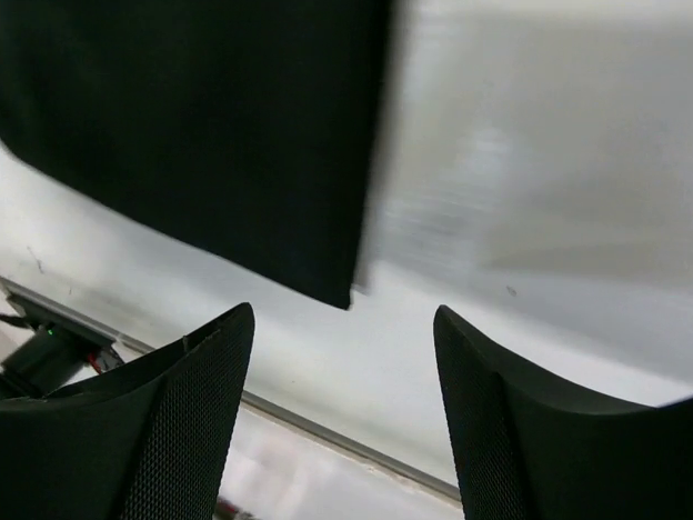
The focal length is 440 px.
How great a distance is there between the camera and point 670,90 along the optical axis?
0.094 m

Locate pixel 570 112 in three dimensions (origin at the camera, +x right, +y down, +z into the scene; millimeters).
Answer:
(56, -37, 107)

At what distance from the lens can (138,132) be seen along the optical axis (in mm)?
196

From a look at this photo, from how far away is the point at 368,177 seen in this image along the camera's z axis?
0.152m

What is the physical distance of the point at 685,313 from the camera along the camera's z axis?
0.127 metres

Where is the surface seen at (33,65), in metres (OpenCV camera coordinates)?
(-0.143, -0.089, 0.202)

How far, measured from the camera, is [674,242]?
11.5 centimetres

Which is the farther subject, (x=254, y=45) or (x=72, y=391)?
(x=254, y=45)

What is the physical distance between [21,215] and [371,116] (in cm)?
33.4

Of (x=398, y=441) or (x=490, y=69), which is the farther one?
(x=398, y=441)

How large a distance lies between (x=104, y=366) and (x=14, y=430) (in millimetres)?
526

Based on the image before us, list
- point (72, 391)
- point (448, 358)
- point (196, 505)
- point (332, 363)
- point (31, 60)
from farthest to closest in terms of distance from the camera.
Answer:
point (332, 363) > point (31, 60) > point (448, 358) > point (196, 505) > point (72, 391)

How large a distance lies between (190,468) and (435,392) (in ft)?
0.497

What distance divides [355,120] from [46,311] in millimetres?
503

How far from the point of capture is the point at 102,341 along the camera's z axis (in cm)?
45.3

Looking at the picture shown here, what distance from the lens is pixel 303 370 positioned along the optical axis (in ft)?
0.925

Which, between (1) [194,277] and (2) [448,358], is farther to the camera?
(1) [194,277]

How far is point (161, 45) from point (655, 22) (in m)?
0.150

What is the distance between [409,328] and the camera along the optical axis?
7.80 inches

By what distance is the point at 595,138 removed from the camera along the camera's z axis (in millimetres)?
108

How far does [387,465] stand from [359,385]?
9.3 cm

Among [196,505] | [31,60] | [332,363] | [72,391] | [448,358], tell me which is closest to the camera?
[72,391]

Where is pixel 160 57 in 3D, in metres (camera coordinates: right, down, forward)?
(-0.068, -0.074, 0.160)
